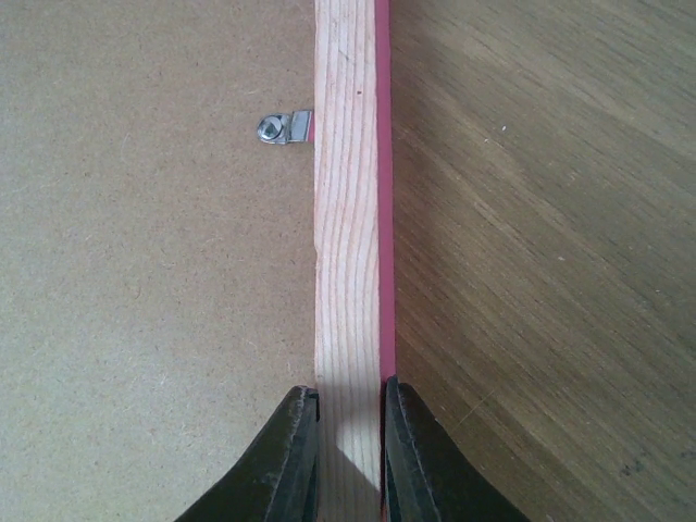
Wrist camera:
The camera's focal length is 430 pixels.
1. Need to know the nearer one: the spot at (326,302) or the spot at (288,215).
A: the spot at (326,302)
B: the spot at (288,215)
A
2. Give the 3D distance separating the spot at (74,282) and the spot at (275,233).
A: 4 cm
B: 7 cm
B
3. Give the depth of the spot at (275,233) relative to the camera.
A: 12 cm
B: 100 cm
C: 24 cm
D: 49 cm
A
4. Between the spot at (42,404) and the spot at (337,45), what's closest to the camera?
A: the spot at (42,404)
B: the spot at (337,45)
B
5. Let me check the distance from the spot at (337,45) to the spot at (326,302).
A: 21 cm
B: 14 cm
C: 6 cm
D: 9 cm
C
